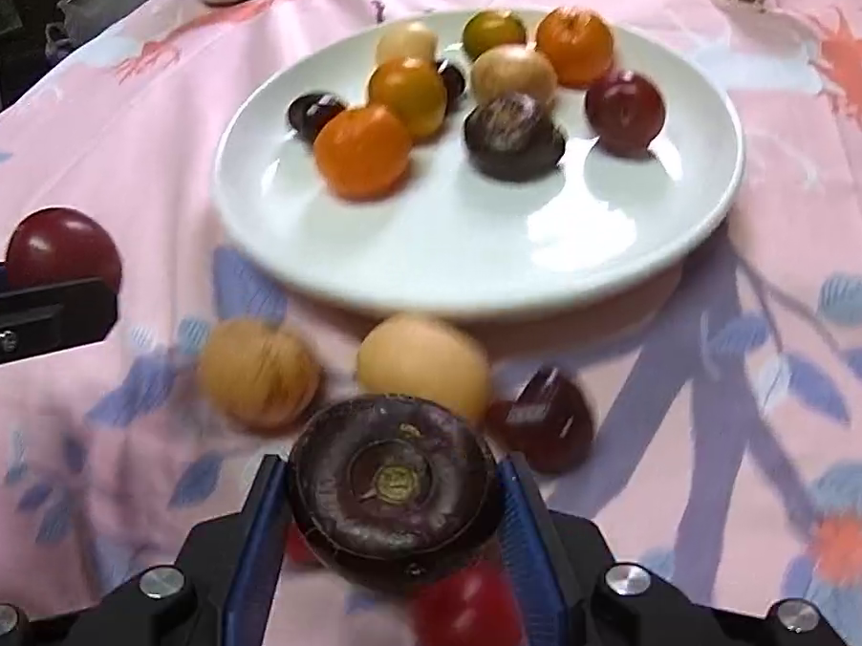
Any idea how wide the dark brown round fruit at (x=392, y=484) is?
It's about 39 millimeters across.
What's the z-distance of the white oval plate from the camera?
I'd say 247 millimeters.
How far away from the viewer does the dark brown round fruit at (x=392, y=484) sit?
It's roughly 108 millimeters from the lens.
